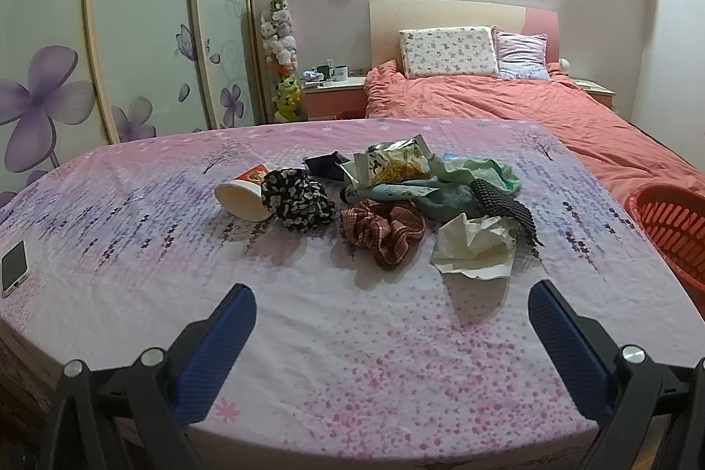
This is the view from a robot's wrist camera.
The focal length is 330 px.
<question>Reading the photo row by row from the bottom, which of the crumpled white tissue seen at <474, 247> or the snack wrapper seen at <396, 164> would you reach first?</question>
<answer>the crumpled white tissue</answer>
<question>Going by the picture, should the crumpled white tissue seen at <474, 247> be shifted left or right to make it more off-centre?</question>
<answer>right</answer>
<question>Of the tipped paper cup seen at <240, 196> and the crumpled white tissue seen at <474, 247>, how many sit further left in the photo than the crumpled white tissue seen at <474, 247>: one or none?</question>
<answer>one</answer>
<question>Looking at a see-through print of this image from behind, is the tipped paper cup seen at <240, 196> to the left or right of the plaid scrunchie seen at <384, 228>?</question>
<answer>right</answer>
